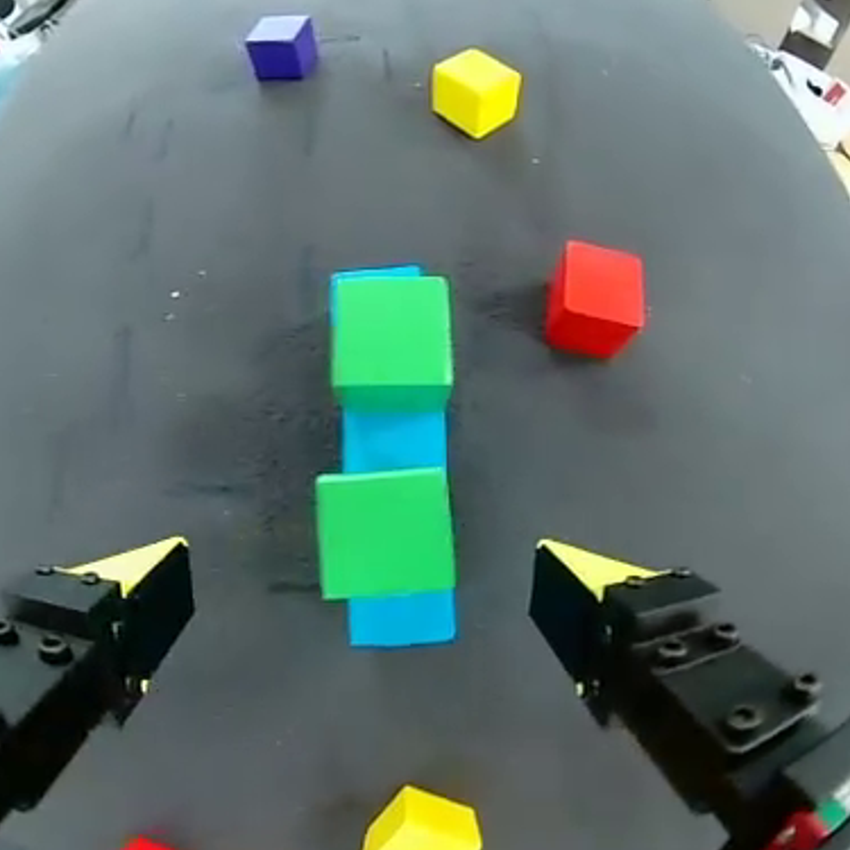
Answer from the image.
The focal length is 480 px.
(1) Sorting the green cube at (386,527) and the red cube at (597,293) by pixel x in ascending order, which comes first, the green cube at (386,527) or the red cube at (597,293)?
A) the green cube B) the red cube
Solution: A
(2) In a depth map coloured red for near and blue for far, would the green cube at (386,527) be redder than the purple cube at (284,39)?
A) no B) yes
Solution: B
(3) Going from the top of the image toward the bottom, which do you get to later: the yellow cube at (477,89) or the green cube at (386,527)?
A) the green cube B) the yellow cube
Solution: A
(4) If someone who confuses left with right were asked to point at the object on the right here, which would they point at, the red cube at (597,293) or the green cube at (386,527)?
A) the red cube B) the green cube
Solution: B
